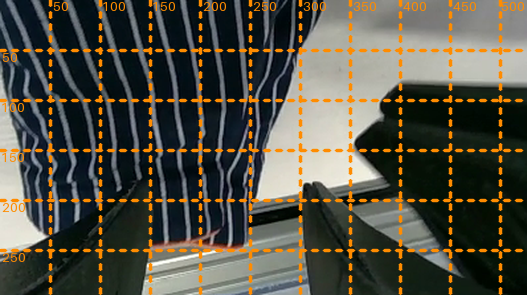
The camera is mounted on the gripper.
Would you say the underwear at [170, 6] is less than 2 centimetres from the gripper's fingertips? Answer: No.
